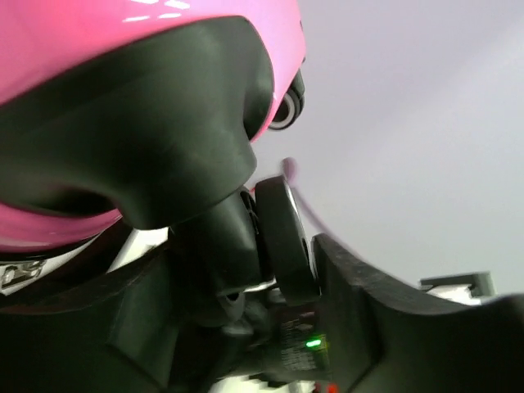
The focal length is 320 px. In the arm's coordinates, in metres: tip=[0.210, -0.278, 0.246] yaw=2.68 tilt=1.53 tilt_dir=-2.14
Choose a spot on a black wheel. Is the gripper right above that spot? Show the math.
Black wheel: at (279, 220)
Spot straight below the gripper: (29, 273)
Error right in the picture ~ -0.022 m, after correcting for the viewing angle (in raw pixels, the point is right of the landing spot)
Error up in the picture ~ -0.008 m, after correcting for the viewing angle (in raw pixels, the point is above the landing spot)
Picture right, in the arm's axes = (cos(yaw), sin(yaw)) = (cos(2.68), sin(2.68)) = (-0.895, 0.445)
Picture up, in the arm's axes = (-sin(yaw), cos(yaw)) = (-0.445, -0.895)
Move = error right * picture right + error up * picture up = -0.022 * (-0.895, 0.445) + (-0.008) * (-0.445, -0.895) = (0.023, -0.003) m
Target = tip + move = (0.210, -0.278) + (0.023, -0.003) = (0.233, -0.281) m
Distance to move = sqrt(0.023**2 + (-0.003)**2) = 0.023 m
Lined up (within 0.02 m)? 0.023 >= 0.02, so no
